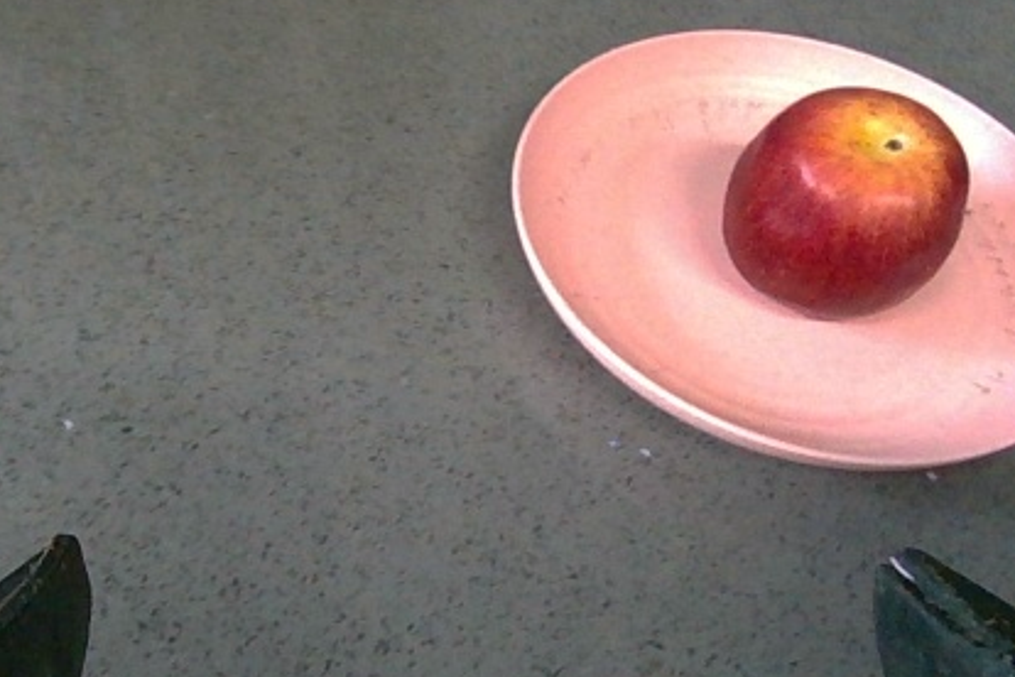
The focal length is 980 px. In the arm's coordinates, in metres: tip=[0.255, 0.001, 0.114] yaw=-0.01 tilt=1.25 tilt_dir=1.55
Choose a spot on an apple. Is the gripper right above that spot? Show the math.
Apple: at (844, 199)
Spot straight below the gripper: below the picture
Offset right in the picture ~ 0.149 m
Offset up in the picture ~ 0.206 m
Picture right, in the arm's axes = (cos(yaw), sin(yaw)) = (cos(-0.01), sin(-0.01)) = (1.000, -0.010)
Picture up, in the arm's axes = (-sin(yaw), cos(yaw)) = (0.010, 1.000)
Move = offset right * picture right + offset up * picture up = 0.149 * (1.000, -0.010) + 0.206 * (0.010, 1.000) = (0.151, 0.205) m
New position = tip + move = (0.255, 0.001) + (0.151, 0.205) = (0.406, 0.206) m
Length of the move = sqrt(0.151**2 + 0.205**2) = 0.255 m
Lined up (within 0.02 m)? 0.255 >= 0.02, so no
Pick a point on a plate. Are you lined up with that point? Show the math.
Plate: at (655, 239)
Spot straight below the gripper: below the picture
Offset right in the picture ~ 0.107 m
Offset up in the picture ~ 0.245 m
Picture right, in the arm's axes = (cos(yaw), sin(yaw)) = (cos(-0.01), sin(-0.01)) = (1.000, -0.010)
Picture up, in the arm's axes = (-sin(yaw), cos(yaw)) = (0.010, 1.000)
Move = offset right * picture right + offset up * picture up = 0.107 * (1.000, -0.010) + 0.245 * (0.010, 1.000) = (0.109, 0.244) m
New position = tip + move = (0.255, 0.001) + (0.109, 0.244) = (0.364, 0.245) m
Length of the move = sqrt(0.109**2 + 0.244**2) = 0.267 m
Lined up (within 0.02 m)? 0.267 >= 0.02, so no
